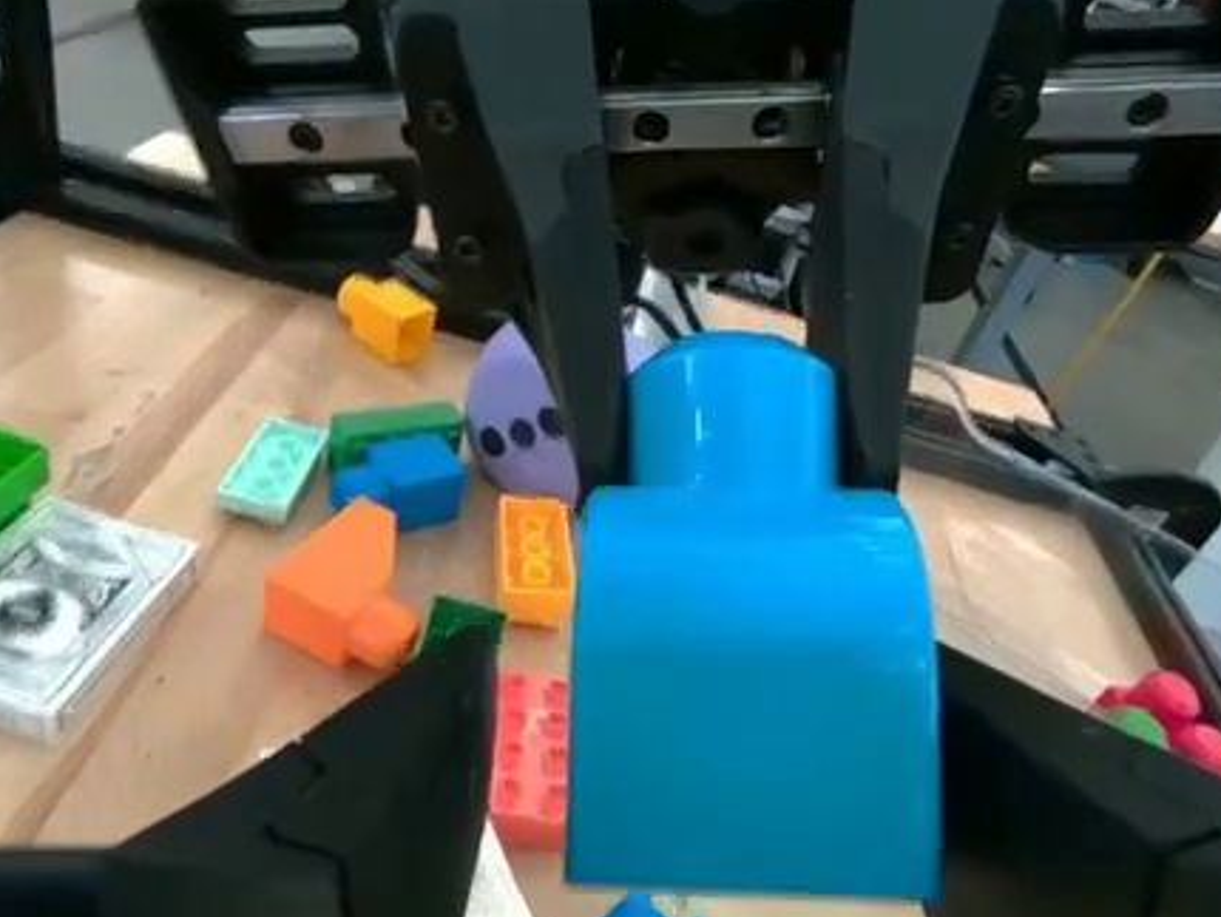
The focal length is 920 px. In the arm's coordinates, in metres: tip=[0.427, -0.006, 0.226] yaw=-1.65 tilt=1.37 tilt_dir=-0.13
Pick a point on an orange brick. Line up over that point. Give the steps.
Orange brick: at (336, 583)
Going straight down, the gripper lands at: (675, 656)
Gap right in the picture ~ -0.068 m
Gap up in the picture ~ 0.201 m
Picture right, in the arm's axes = (cos(yaw), sin(yaw)) = (cos(-1.65), sin(-1.65)) = (-0.079, -0.997)
Picture up, in the arm's axes = (-sin(yaw), cos(yaw)) = (0.997, -0.079)
Move = gap right * picture right + gap up * picture up = -0.068 * (-0.079, -0.997) + 0.201 * (0.997, -0.079) = (0.206, 0.052) m
New position = tip + move = (0.427, -0.006) + (0.206, 0.052) = (0.633, 0.046) m
Distance to move = sqrt(0.206**2 + 0.052**2) = 0.212 m
Lined up before the move (within 0.02 m)? 0.212 >= 0.02, so no
